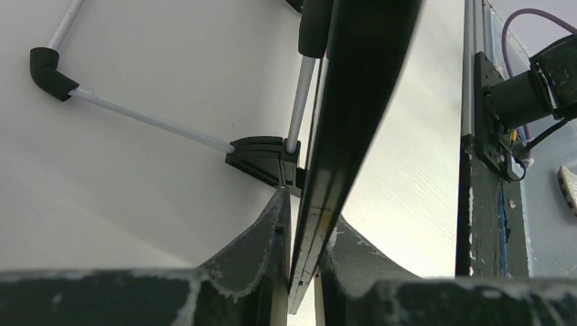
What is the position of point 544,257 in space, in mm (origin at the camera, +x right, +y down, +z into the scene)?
(315, 116, 472)

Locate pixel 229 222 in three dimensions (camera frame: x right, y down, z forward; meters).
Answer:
(-0.032, 0.033, 0.222)

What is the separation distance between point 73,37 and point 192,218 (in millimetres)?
109

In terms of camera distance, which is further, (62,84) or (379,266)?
(62,84)

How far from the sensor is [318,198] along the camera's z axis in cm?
6.8

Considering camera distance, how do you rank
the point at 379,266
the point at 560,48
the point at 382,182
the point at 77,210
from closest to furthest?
the point at 379,266 → the point at 77,210 → the point at 382,182 → the point at 560,48

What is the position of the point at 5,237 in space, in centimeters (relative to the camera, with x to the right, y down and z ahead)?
(-11.0, 2.9, 15.8)

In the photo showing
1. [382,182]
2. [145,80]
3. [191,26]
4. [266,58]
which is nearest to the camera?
[145,80]

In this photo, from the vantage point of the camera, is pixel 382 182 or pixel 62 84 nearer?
pixel 62 84

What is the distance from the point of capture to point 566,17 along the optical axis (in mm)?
678

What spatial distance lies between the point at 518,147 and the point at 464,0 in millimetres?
261

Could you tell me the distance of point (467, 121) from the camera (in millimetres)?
454

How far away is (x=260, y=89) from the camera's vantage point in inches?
10.55

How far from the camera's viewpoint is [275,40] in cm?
29.4

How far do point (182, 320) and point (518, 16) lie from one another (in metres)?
0.852

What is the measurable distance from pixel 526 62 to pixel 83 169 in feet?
2.623

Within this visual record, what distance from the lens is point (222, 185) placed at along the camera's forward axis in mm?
226

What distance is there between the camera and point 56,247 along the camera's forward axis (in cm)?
16.8

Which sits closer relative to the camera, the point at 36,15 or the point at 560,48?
the point at 36,15

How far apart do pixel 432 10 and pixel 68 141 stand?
0.482 meters

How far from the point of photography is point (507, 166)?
1.536 feet

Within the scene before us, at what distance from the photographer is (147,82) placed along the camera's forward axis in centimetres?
21.7

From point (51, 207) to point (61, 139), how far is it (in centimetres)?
3.2
